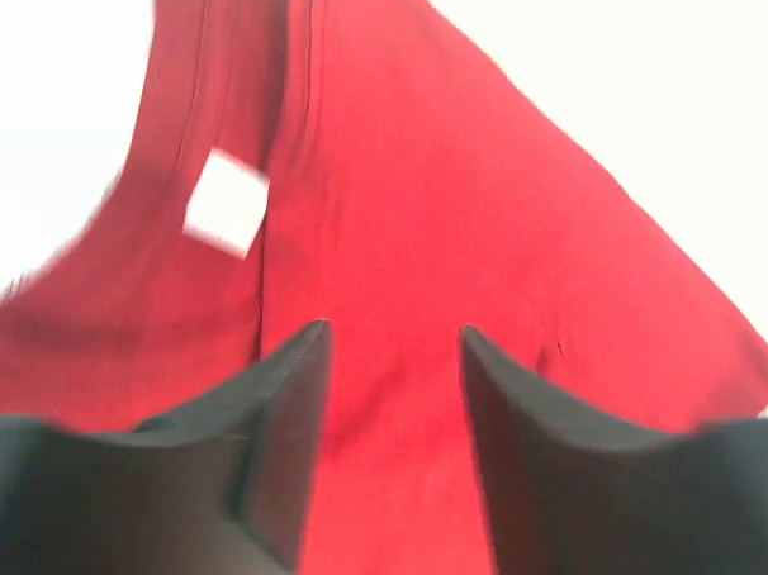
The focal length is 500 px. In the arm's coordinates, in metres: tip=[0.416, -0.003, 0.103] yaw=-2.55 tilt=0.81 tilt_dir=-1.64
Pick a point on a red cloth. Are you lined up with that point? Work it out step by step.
Red cloth: at (435, 208)
Spot straight below the gripper: (292, 276)
Error right in the image ~ 0.075 m
Error up in the image ~ 0.024 m
Image right, in the arm's axes = (cos(yaw), sin(yaw)) = (cos(-2.55), sin(-2.55)) = (-0.830, -0.558)
Image up, in the arm's axes = (-sin(yaw), cos(yaw)) = (0.558, -0.830)
Move = error right * image right + error up * image up = 0.075 * (-0.830, -0.558) + 0.024 * (0.558, -0.830) = (-0.049, -0.062) m
New position = tip + move = (0.416, -0.003) + (-0.049, -0.062) = (0.367, -0.065) m
Length of the move = sqrt((-0.049)**2 + (-0.062)**2) = 0.079 m
Lined up (within 0.02 m)? 0.079 >= 0.02, so no
